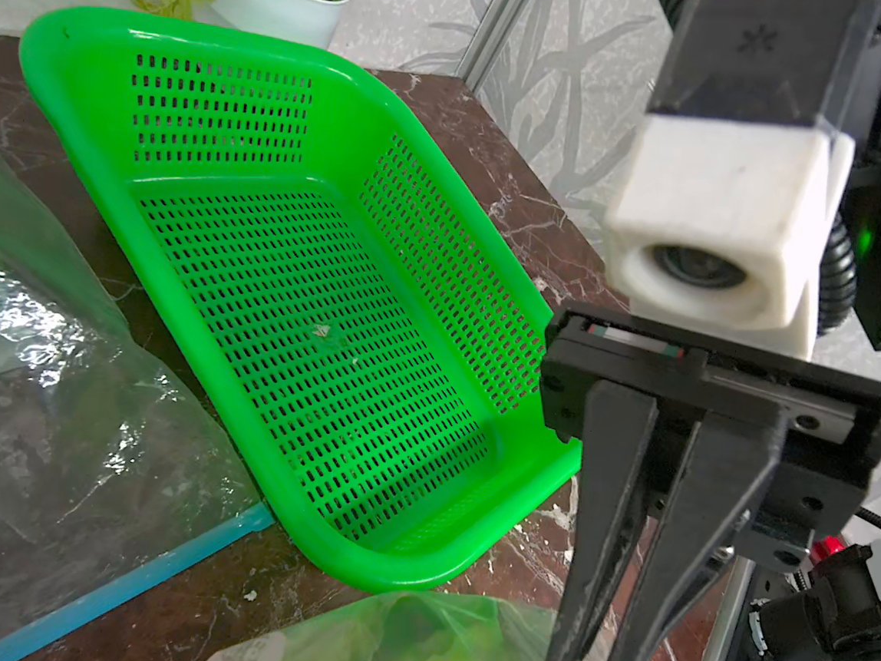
width of the basket located at 289,332 in centimeters? Use a full sentence.
From the image, the width of the basket located at 289,332 is estimated at 37.6 cm.
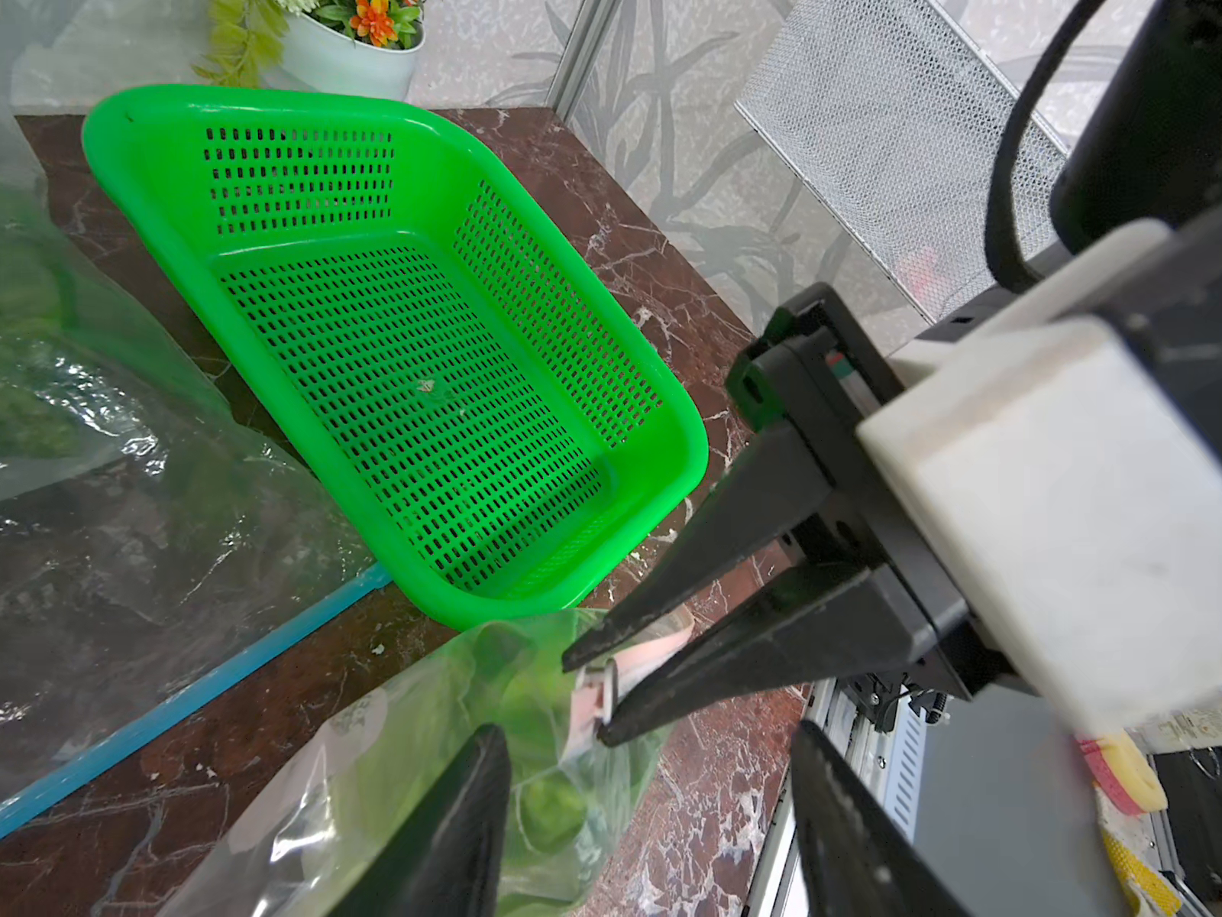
width of the green basket located at 257,101 in centimeters? Use a full sentence.
From the image, the width of the green basket located at 257,101 is estimated at 37.9 cm.
